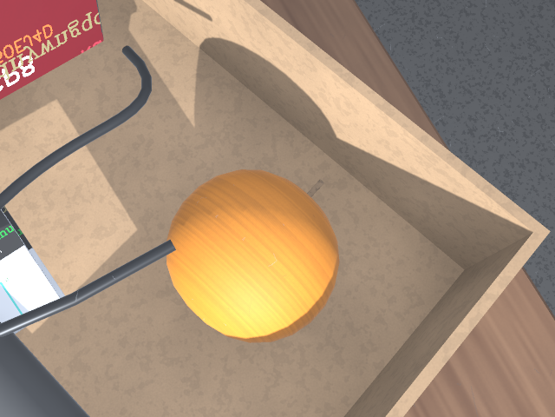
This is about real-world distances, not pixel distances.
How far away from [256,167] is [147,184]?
0.171 ft

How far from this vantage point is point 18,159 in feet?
0.911

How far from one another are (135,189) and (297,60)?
0.101m

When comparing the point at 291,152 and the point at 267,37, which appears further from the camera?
the point at 291,152

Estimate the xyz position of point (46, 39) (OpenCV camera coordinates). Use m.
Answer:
(-0.085, -0.062, 0.213)

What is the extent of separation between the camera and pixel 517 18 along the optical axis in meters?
1.342

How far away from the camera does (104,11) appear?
11.85 inches

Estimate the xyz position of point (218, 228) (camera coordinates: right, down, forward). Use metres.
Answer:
(-0.020, 0.007, 0.201)

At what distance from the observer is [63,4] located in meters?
0.211

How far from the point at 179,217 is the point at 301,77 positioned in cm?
7.6

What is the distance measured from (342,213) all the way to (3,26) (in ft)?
0.519

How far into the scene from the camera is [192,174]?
0.277m

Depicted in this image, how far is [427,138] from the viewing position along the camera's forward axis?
0.206 meters

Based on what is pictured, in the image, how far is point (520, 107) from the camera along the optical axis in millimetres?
1279

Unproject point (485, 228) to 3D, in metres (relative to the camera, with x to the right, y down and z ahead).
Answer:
(0.079, 0.007, 0.220)

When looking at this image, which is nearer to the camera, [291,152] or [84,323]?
[84,323]

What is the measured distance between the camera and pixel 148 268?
264 millimetres

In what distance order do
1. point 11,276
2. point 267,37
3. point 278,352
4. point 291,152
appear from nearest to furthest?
point 11,276 < point 267,37 < point 278,352 < point 291,152

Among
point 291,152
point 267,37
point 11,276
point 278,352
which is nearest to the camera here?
point 11,276

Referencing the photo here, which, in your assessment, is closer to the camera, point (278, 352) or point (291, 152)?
point (278, 352)

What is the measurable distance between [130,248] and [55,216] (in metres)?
0.039

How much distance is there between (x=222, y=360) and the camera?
0.253m

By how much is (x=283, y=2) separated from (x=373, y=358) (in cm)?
18.7
